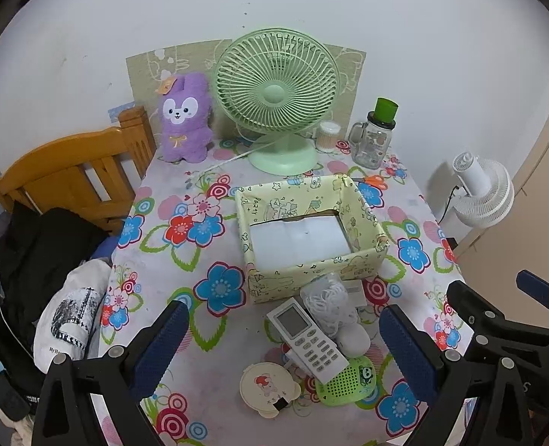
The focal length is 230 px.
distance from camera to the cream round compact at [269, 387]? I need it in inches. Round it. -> about 10 inches
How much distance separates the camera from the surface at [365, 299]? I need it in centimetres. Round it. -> about 33 centimetres
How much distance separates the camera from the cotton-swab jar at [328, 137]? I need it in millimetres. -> about 566 millimetres
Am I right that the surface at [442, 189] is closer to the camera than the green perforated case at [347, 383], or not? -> no
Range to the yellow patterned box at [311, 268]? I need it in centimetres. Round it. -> about 28 centimetres
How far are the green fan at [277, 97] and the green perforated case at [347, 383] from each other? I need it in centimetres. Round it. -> about 45 centimetres
